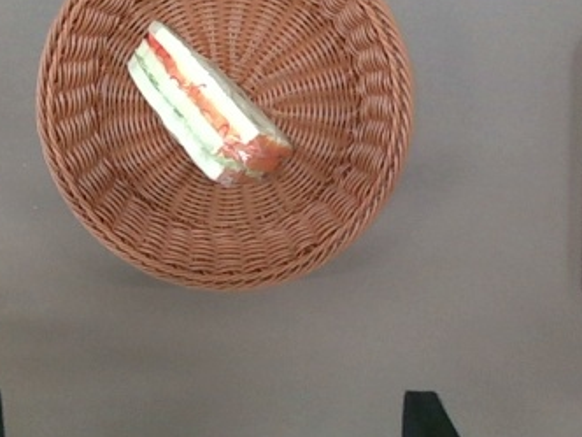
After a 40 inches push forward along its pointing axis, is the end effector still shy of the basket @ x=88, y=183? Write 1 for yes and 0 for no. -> 0
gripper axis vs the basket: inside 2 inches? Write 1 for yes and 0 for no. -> 0
